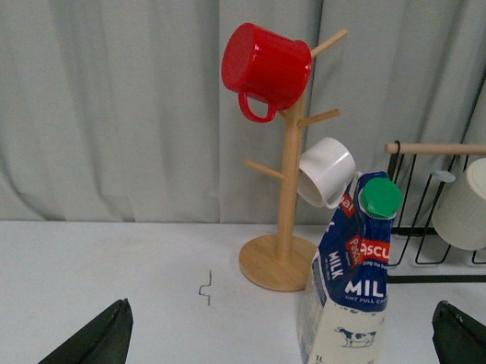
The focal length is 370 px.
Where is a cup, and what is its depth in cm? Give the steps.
Location: (327, 164)
Edges: (308, 201), (340, 142)
Size in the image = sqrt((340 - 308)^2 + (201 - 142)^2) = 67 px
Actual size: about 8.7 cm
Distance from the camera = focal length * actual size / size in the image = 370 * 8.7 / 67 = 48.0 cm
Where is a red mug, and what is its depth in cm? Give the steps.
Location: (265, 64)
Edges: (247, 118), (277, 34)
Size in the image = sqrt((277 - 247)^2 + (118 - 34)^2) = 89 px
Actual size: about 8.2 cm
Distance from the camera = focal length * actual size / size in the image = 370 * 8.2 / 89 = 34.1 cm
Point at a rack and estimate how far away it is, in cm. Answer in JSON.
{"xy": [456, 153], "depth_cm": 48.1}
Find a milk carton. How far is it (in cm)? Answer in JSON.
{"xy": [341, 319], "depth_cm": 31.4}
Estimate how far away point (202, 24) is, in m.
0.44
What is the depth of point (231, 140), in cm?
51.4
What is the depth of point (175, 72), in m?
0.47
